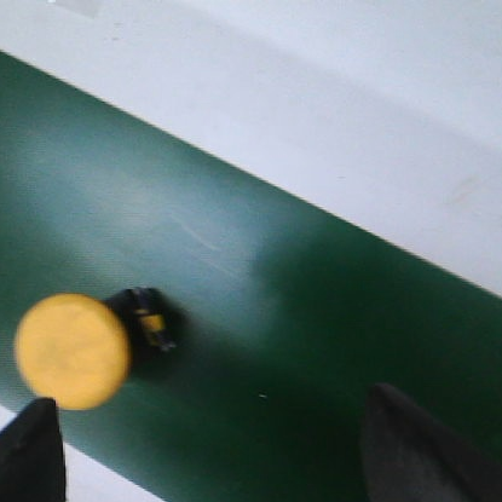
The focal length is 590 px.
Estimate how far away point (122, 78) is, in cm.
33.9
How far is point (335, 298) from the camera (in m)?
0.25
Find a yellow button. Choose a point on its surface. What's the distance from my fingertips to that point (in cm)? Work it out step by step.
Where the fingertips would meet: pixel (221, 439), depth ≈ 11.7 cm
Yellow button: pixel (71, 347), depth ≈ 19.7 cm
Forward = object depth - fingertip depth = 19.7 - 11.7 = 8.0 cm
Right of the fingertips ≈ -4.8 cm
Down from the fingertips ≈ -0.8 cm
Straight-line distance = √(forward² + right² + down²) = √(8.0² + (-4.8)² + (-0.8)²) = 9.4 cm
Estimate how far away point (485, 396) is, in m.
0.25
